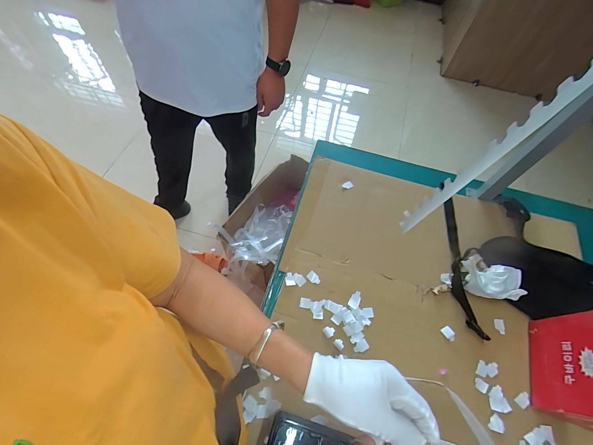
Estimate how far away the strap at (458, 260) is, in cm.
58.9
